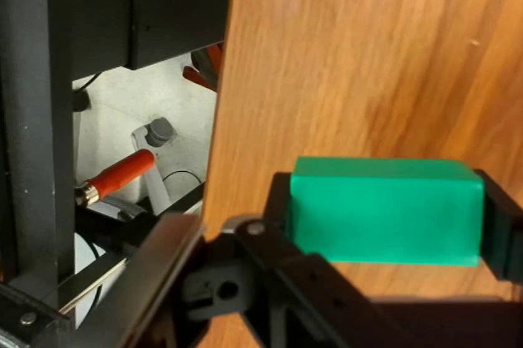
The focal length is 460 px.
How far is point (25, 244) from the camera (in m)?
0.301
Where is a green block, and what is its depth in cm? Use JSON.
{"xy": [388, 211], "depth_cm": 14.6}
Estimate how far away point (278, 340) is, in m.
0.101
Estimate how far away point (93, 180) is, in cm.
39.9
